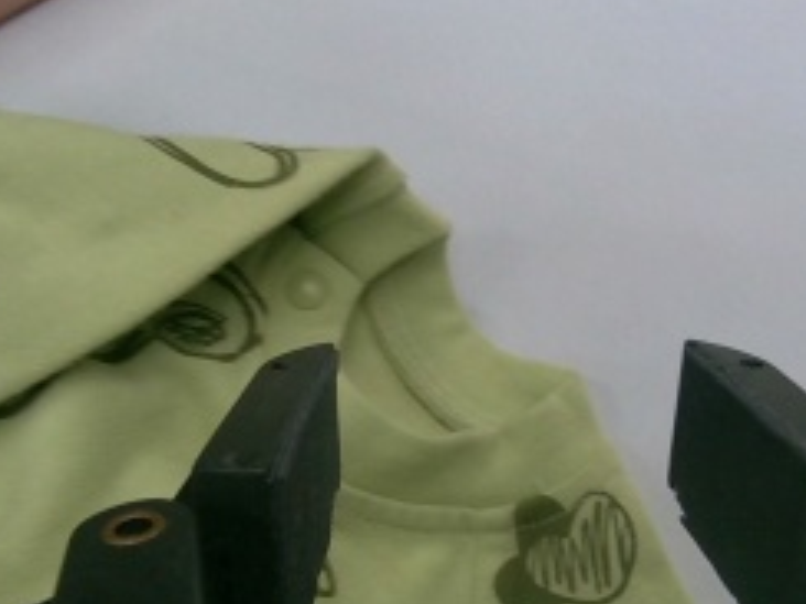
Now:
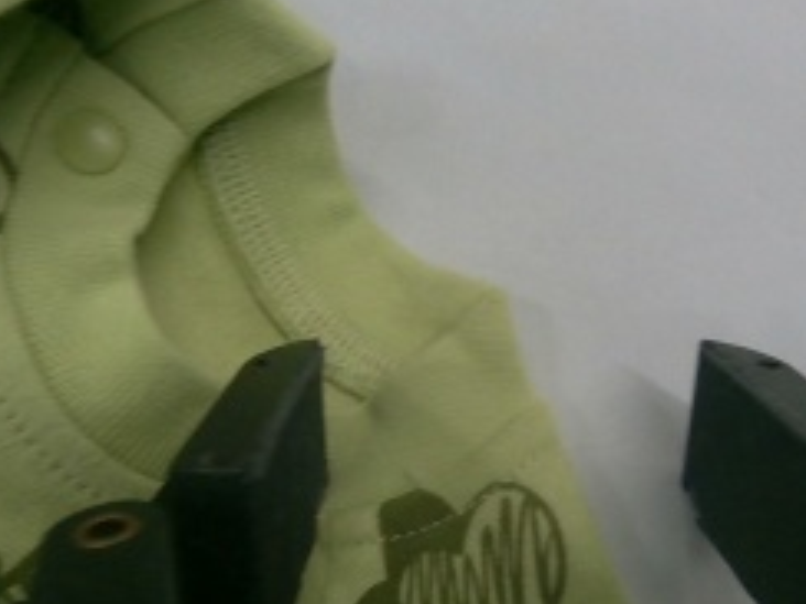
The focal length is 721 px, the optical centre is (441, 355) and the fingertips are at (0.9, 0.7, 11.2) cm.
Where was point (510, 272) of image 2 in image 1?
[577, 360]
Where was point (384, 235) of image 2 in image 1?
[487, 342]
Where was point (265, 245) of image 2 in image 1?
[410, 351]
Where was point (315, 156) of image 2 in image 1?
[439, 293]
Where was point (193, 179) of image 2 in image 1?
[363, 313]
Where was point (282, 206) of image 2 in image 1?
[419, 326]
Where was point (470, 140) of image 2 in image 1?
[543, 277]
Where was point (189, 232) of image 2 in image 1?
[362, 345]
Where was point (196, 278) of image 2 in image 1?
[368, 375]
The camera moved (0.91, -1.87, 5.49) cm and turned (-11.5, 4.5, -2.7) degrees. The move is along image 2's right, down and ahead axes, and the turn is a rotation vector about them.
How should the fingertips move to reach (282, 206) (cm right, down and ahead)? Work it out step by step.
Match in image 1: (419, 326)
Lens distortion: small
With the camera's turn undone = (419, 326) rotated by (11.5, -4.5, 2.7) degrees = (365, 175)
Parallax in x = 365 - 282 = 83 px
Pixels from centre = 365 - 441 = -76 px
Depth = (focal length * move right - pixels from centre * move ahead) / parallax = (721 * 0.91 - (-76) * 5.49) / 83 = (656.11 - (-417.24)) / 83 = 1073.35 / 83 = 12.9 cm
Right of the camera = (x - centre x) * depth / focal length = (282 - 441) * 12.9 / 721 = -2.8 cm
Down from the camera = (y - centre y) * depth / focal length = (206 - 355) * 12.9 / 721 = -2.7 cm
Offset = (right, down, depth) - fingertips = (-2.8, -2.7, 12.9) - (0.9, 0.7, 11.2) = (-3.7, -3.4, 1.7) cm
If I closed now, would that point be between the fingertips? no
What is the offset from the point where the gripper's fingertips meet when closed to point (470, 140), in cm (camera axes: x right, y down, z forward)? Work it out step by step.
Match in image 1: (543, 277)
Lens distortion: small
With the camera's turn undone = (543, 277) rotated by (11.5, -4.5, 2.7) degrees = (496, 130)
Parallax in x = 496 - 470 = 26 px
Pixels from centre = 496 - 441 = 55 px
Depth = (focal length * move right - pixels from centre * move ahead) / parallax = (721 * 0.91 - 55 * 5.49) / 26 = (656.11 - 301.95) / 26 = 354.16 / 26 = 13.6 cm
Right of the camera = (x - centre x) * depth / focal length = (470 - 441) * 13.6 / 721 = 0.5 cm
Down from the camera = (y - centre y) * depth / focal length = (140 - 355) * 13.6 / 721 = -4.1 cm
Offset = (right, down, depth) - fingertips = (0.5, -4.1, 13.6) - (0.9, 0.7, 11.2) = (-0.4, -4.8, 2.4) cm
If I closed now, would that point be between the fingertips? no
